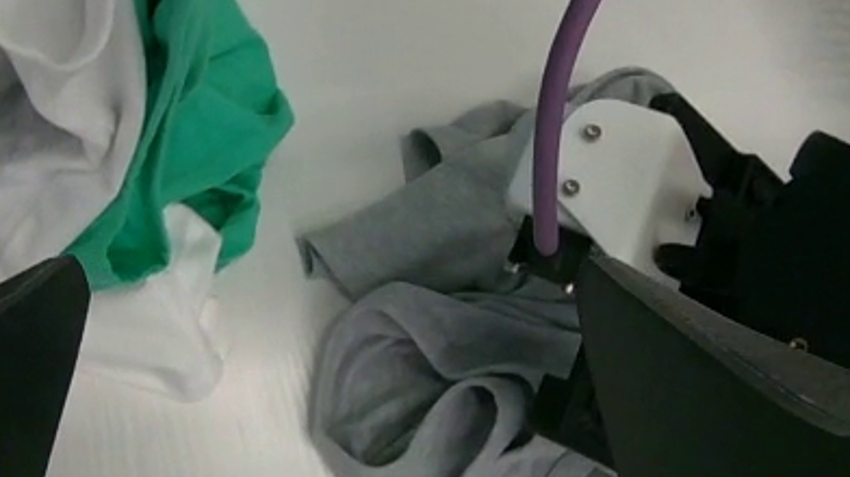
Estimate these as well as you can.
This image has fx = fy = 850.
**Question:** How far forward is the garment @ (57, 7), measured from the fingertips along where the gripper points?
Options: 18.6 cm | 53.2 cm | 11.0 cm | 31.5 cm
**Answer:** 11.0 cm

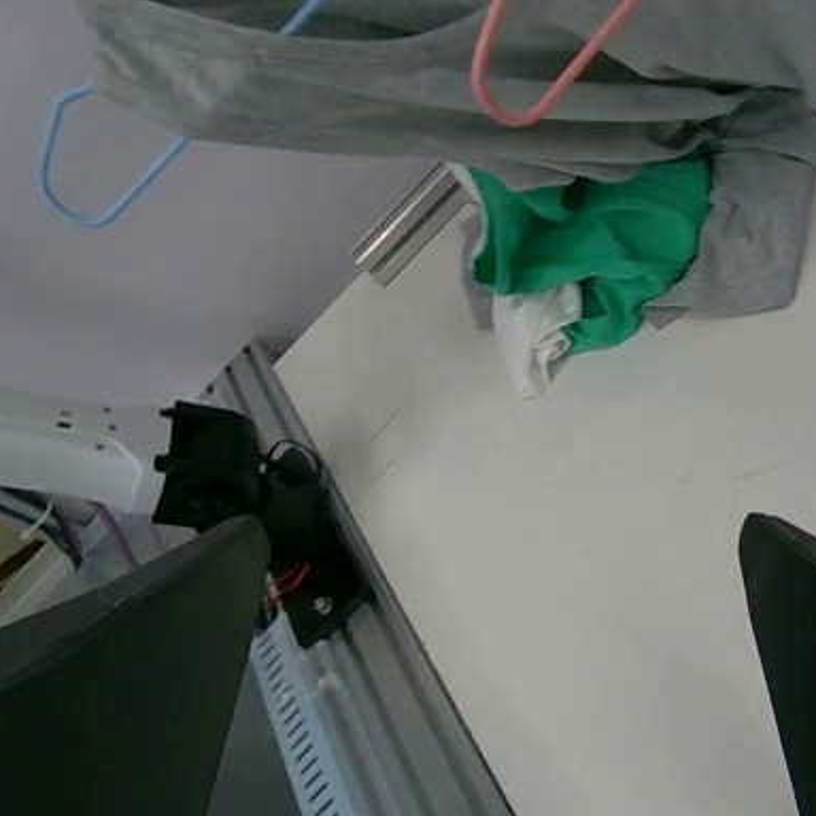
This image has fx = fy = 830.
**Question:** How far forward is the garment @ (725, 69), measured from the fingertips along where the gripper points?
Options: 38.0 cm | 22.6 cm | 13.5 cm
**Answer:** 38.0 cm

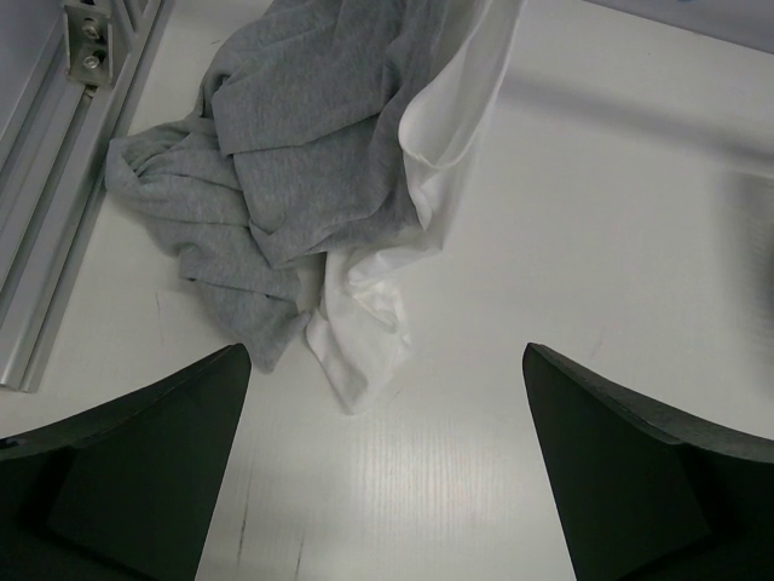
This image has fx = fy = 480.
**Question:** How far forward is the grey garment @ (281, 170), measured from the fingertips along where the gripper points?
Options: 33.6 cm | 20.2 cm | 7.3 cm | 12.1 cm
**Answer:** 20.2 cm

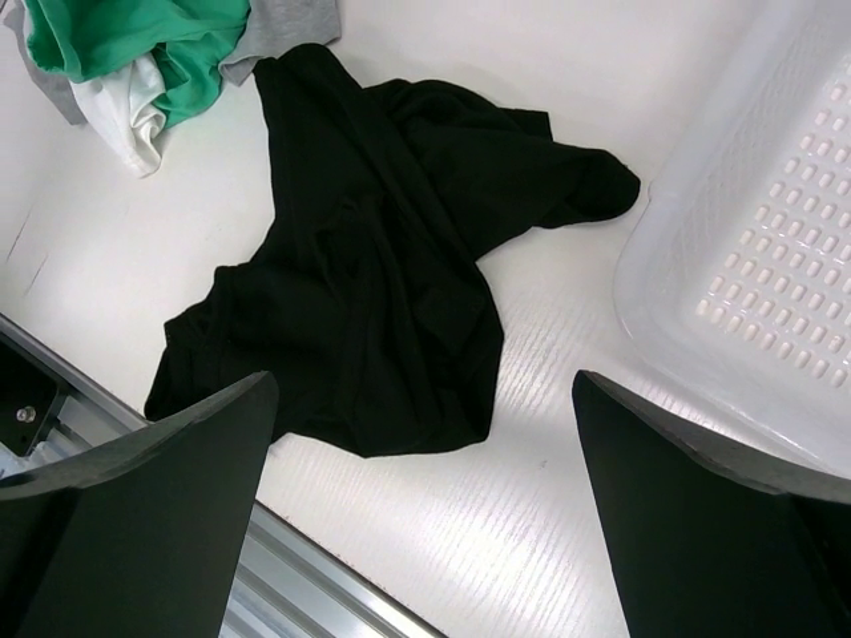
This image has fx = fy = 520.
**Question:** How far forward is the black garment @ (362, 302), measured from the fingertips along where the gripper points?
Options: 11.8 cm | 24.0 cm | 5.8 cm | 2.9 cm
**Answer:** 11.8 cm

